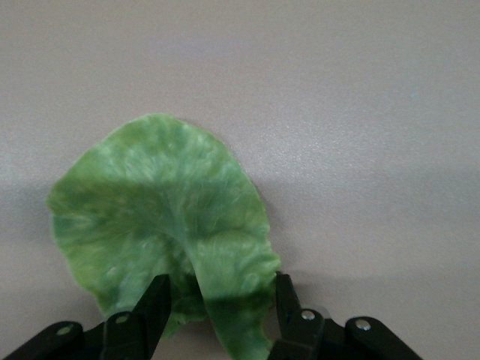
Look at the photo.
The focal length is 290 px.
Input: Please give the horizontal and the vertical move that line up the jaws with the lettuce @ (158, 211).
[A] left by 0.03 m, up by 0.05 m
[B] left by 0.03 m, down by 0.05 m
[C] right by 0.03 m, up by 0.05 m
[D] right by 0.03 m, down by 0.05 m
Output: A
